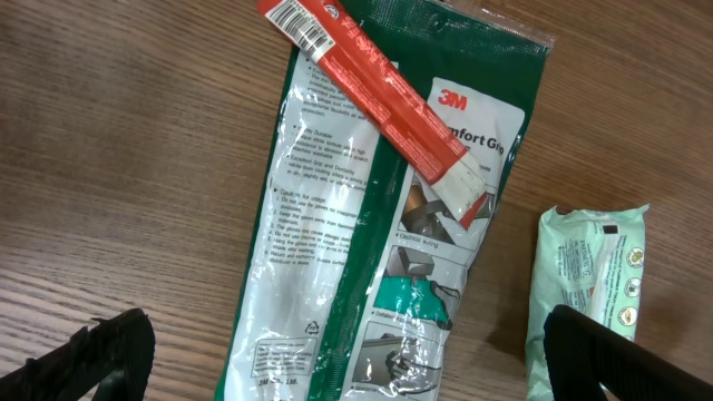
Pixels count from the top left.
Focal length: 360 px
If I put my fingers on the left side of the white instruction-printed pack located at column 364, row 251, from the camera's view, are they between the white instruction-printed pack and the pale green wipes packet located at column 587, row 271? No
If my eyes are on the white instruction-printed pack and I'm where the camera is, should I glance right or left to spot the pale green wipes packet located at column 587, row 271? Right
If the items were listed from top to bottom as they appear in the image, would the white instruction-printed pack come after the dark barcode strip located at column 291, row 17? Yes
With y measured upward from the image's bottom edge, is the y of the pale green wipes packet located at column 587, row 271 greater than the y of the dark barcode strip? No
